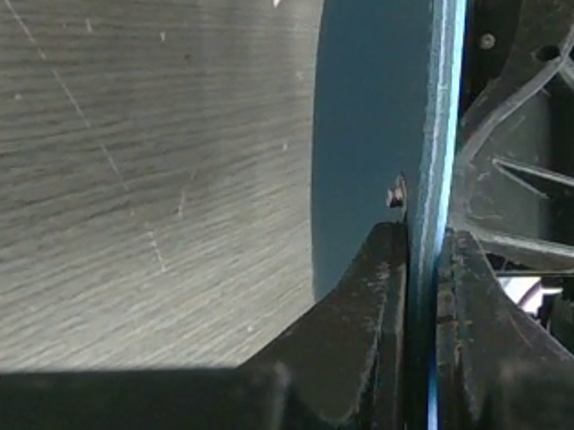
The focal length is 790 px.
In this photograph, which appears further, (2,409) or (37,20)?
(37,20)

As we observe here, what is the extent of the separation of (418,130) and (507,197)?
0.292 ft

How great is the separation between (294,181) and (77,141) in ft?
0.447

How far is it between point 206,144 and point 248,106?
0.033 m

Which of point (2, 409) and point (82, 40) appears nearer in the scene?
point (2, 409)

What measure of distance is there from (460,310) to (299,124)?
26.4cm

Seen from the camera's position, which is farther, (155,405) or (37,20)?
(37,20)

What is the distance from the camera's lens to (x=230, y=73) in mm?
300

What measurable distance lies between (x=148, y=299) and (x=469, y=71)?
13.0 centimetres

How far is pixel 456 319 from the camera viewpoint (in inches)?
3.70

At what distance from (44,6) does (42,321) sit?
0.084m

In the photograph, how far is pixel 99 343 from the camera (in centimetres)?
24.9

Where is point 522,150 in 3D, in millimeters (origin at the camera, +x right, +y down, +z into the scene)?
(66, -18, 212)

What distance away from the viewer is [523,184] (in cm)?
21.0

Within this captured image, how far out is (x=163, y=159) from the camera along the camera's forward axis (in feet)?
0.880

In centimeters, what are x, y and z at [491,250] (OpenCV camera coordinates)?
(5.1, 0.9, 19.3)

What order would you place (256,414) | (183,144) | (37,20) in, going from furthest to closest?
(183,144) → (37,20) → (256,414)

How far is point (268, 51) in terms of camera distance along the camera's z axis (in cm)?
32.5

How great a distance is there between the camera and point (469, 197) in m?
0.181

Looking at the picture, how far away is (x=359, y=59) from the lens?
13.8cm

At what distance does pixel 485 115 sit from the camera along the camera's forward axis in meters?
0.204

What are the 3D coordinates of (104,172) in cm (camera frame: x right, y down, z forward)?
(-5.2, -1.3, 24.4)

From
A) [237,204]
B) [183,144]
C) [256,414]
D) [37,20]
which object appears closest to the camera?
[256,414]
